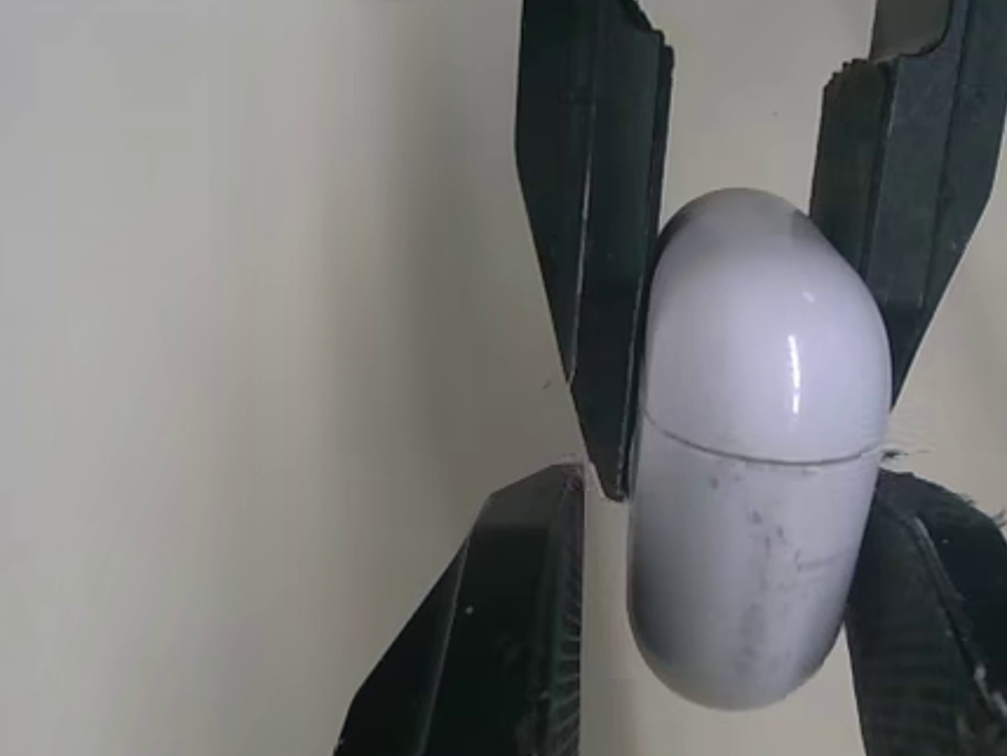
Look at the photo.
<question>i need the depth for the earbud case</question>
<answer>7 centimetres</answer>
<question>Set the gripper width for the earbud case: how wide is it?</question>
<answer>2 centimetres</answer>
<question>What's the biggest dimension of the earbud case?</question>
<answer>4 centimetres</answer>
